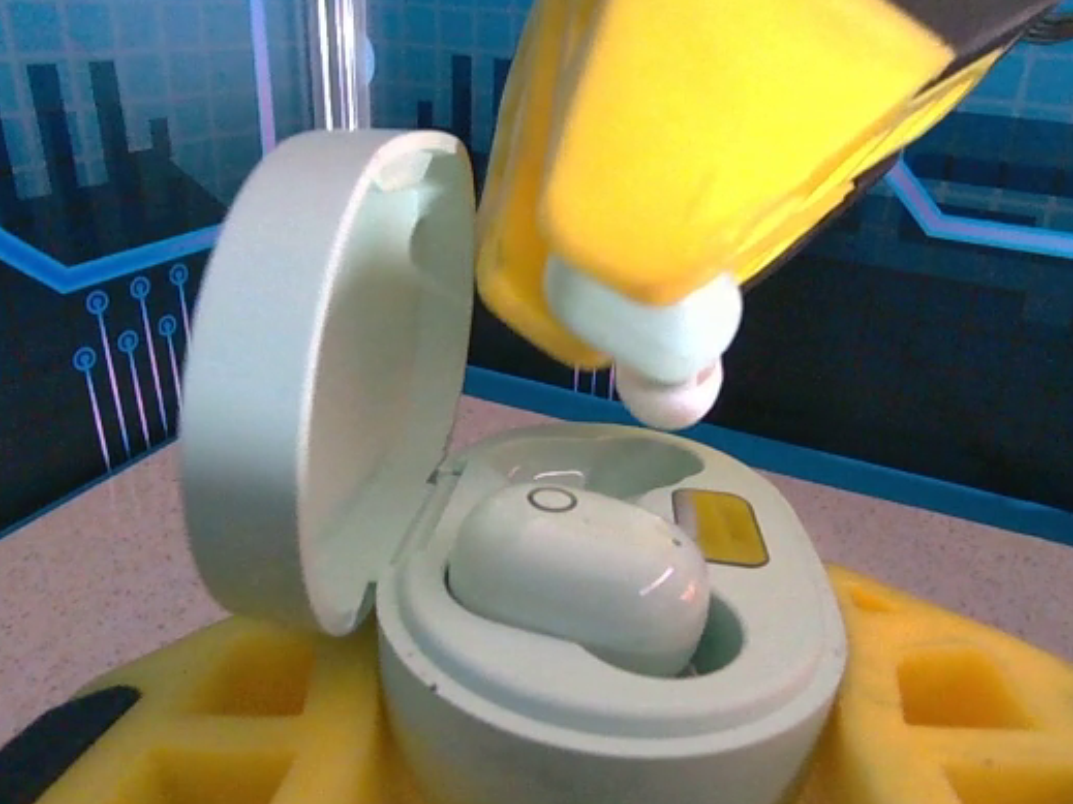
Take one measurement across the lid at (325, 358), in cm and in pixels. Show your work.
Real span ~ 4.3 cm
Edges: (278, 619), (368, 131)
Span in pixels = sqrt((368 - 278)**2 + (619 - 131)**2) = 496 px
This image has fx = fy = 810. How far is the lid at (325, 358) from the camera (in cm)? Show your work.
Distance = focal length * real span / span in pixels = 810 * 4.3 / 496 = 7.0 cm
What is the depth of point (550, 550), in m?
0.068
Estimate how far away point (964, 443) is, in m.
0.660
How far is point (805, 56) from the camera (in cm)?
7.1
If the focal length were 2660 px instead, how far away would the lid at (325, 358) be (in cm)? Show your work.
Distance = focal length * real span / span in pixels = 2660 * 4.3 / 496 = 23.1 cm
